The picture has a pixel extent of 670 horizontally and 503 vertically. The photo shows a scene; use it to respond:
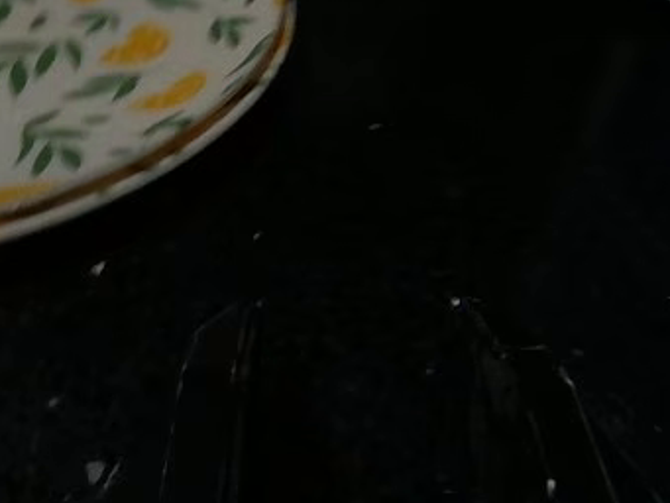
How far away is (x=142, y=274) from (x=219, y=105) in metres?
0.047

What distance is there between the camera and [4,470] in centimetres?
12.2

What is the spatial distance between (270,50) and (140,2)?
2.08 inches

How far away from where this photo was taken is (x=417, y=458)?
0.122 m

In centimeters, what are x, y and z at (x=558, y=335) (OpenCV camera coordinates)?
(4.3, 1.6, 15.4)

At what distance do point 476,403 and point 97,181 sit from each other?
9.3cm

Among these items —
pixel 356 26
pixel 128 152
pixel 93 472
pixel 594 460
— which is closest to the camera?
pixel 594 460

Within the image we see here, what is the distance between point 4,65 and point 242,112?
6.8 cm

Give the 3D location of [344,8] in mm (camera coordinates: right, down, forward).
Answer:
(3, -77, 250)

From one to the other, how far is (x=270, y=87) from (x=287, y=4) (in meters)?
0.023

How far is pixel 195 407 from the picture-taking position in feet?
0.263

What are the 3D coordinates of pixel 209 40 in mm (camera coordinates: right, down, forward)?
(-33, -56, 206)

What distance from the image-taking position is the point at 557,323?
15.7cm

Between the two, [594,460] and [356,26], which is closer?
[594,460]

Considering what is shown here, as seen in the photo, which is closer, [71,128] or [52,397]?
[52,397]

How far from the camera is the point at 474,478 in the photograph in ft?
0.369

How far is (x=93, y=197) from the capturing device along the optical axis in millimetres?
160

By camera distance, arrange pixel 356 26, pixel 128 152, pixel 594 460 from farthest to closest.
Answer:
pixel 356 26 → pixel 128 152 → pixel 594 460

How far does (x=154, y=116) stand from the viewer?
184mm

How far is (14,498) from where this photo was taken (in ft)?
0.390

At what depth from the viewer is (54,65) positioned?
198 millimetres

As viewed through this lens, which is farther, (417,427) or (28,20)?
(28,20)

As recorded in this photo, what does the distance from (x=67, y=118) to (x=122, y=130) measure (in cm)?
1.5
